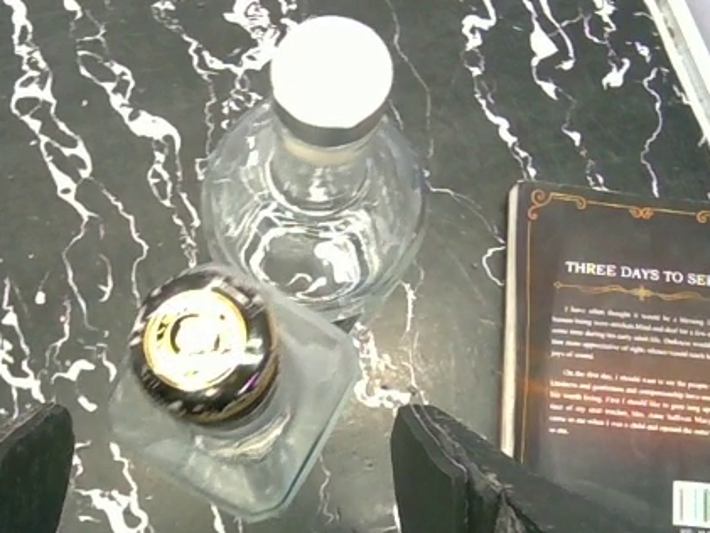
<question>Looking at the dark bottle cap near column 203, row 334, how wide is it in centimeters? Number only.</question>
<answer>2.8</answer>
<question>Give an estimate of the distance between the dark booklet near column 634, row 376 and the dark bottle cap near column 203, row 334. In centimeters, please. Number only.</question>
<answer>34.1</answer>
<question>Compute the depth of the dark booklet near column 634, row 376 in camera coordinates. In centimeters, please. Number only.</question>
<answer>40.1</answer>
